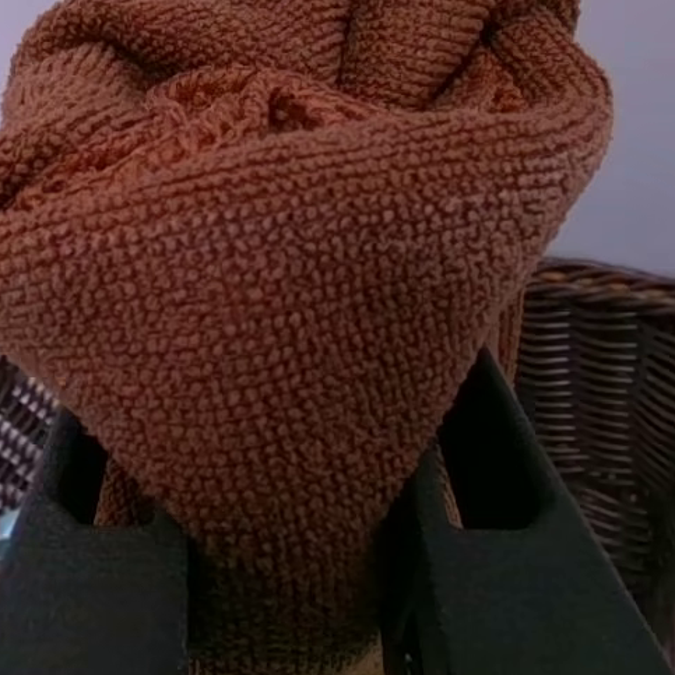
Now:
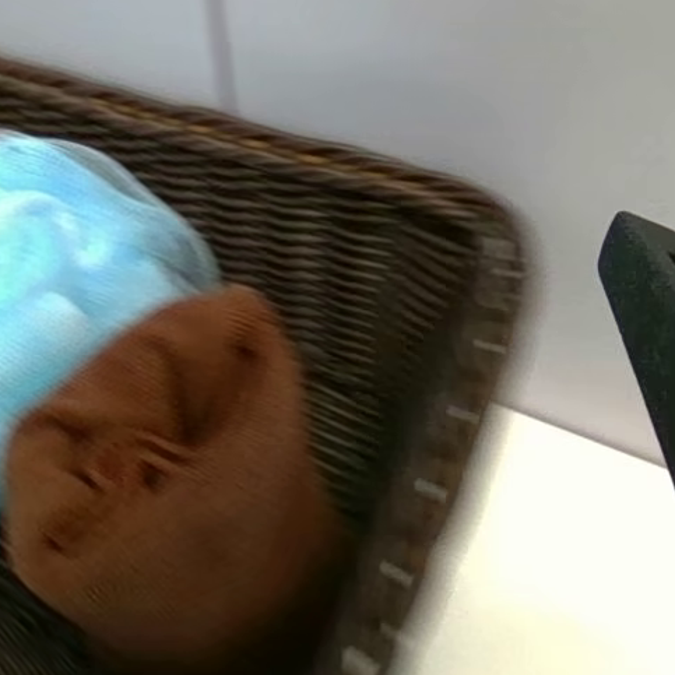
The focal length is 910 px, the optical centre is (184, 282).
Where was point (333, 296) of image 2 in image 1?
[586, 401]
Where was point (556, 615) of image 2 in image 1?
out of view
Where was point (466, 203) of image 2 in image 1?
out of view
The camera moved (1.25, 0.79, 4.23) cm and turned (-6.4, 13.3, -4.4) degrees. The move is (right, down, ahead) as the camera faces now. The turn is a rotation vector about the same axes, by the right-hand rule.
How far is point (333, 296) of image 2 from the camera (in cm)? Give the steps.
Match in image 1: (586, 401)
Lens distortion: small
Corrected for the turn = (586, 401) rotated by (6.4, -13.3, 4.4) degrees = (345, 314)
Disparity in y = 314 - 296 = 18 px
Pixels from centre = 314 - 282 = 32 px
Depth = (focal length * move down - pixels from centre * move ahead) / disparity = (910 * 0.79 - 32 * 4.23) / 18 = (718.9 - 135.36) / 18 = 583.54 / 18 = 32.4 cm
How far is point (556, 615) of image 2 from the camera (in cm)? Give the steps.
Match in image 1: out of view, so can't triangulate
Depth by eye ≈ 30.0 cm
